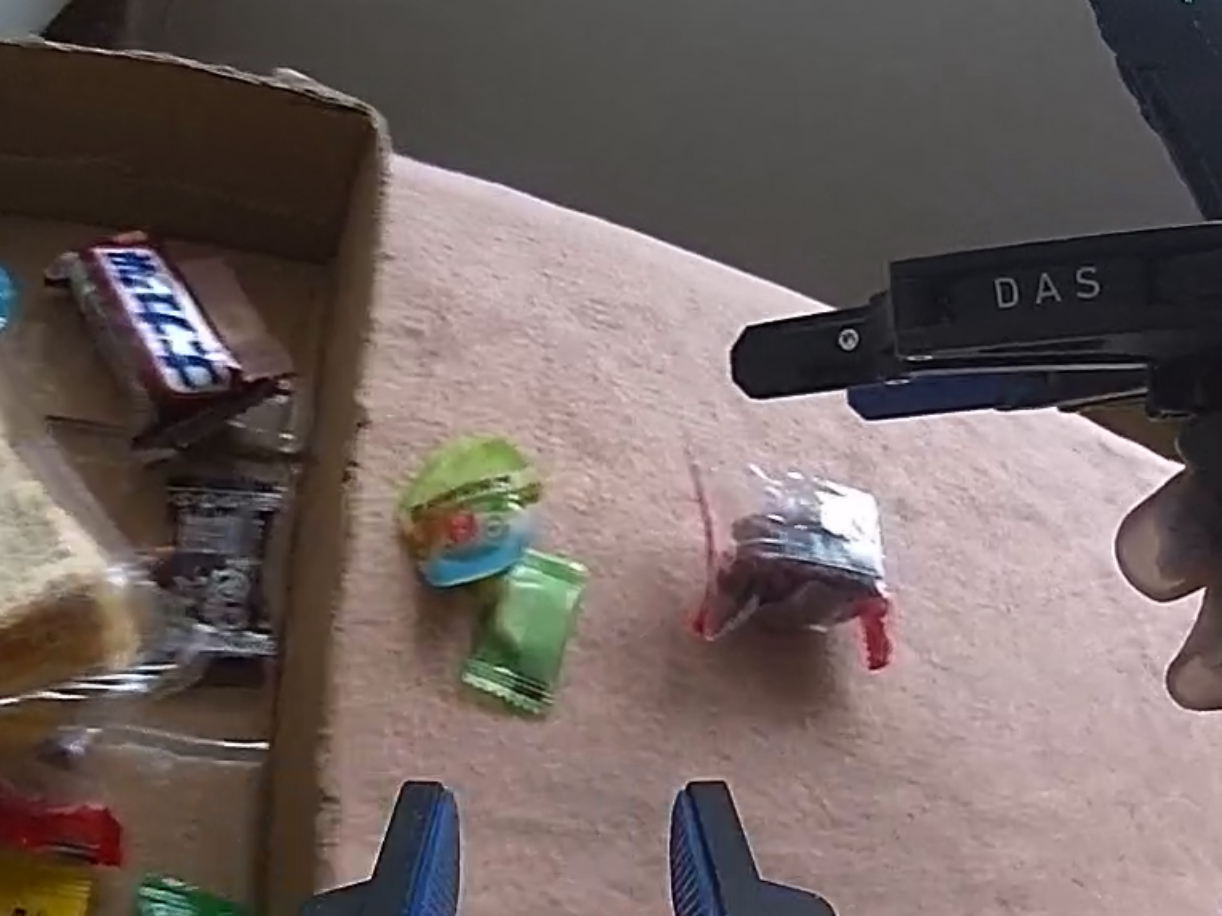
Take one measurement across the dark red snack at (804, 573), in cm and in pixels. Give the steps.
Real size: about 4.5 cm
Edges: (795, 627), (821, 479)
Size in pixels = sqrt((821 - 795)^2 + (627 - 479)^2) = 150 px
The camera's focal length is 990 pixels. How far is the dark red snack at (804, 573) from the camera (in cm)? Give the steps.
Depth = focal length * real size / size in pixels = 990 * 4.5 / 150 = 29.7 cm
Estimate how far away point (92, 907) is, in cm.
18.4
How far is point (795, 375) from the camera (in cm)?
22.4
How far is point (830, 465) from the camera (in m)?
0.34
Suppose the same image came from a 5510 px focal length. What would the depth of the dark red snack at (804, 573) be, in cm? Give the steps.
Depth = focal length * real size / size in pixels = 5510 * 4.5 / 150 = 165.3 cm
